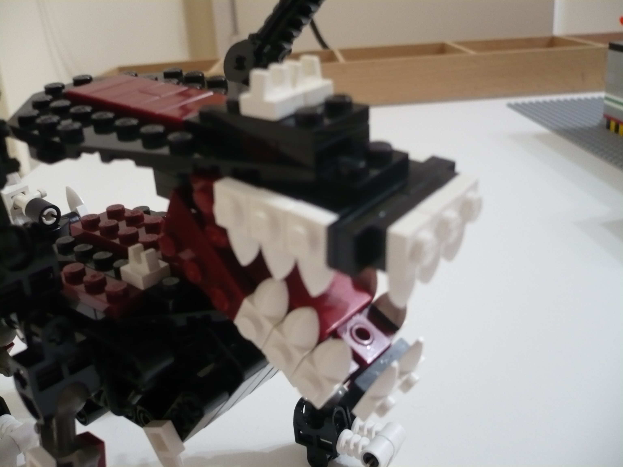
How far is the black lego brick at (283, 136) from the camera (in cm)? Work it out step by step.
Opposite edges: (201, 126), (368, 112)
Real size ≈ 3.1 cm
Size in pixels = √((368 − 201)² + (126 − 112)²) = 168 px
Focal length ≈ 630 px
Distance from the camera = focal length × real size ÷ size in pixels = 630 × 3.1 ÷ 168 = 11.6 cm
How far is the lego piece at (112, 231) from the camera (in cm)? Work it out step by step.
Opposite edges: (70, 226), (159, 234)
Real size ≈ 2.3 cm
Size in pixels = √((159 − 70)² + (234 − 226)²) = 89 px
Distance from the camera = focal length × real size ÷ size in pixels = 630 × 2.3 ÷ 89 = 16.3 cm
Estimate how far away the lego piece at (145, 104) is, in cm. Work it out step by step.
Opposite edges: (64, 92), (225, 99)
Real size ≈ 3.5 cm
Size in pixels = √((225 − 64)² + (99 − 92)²) = 161 px
Distance from the camera = focal length × real size ÷ size in pixels = 630 × 3.5 ÷ 161 = 13.7 cm
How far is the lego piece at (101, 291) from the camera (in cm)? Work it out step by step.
Opposite edges: (61, 270), (137, 302)
Real size ≈ 1.9 cm
Size in pixels = √((137 − 61)² + (302 − 270)²) = 82 px
Distance from the camera = focal length × real size ÷ size in pixels = 630 × 1.9 ÷ 82 = 14.6 cm
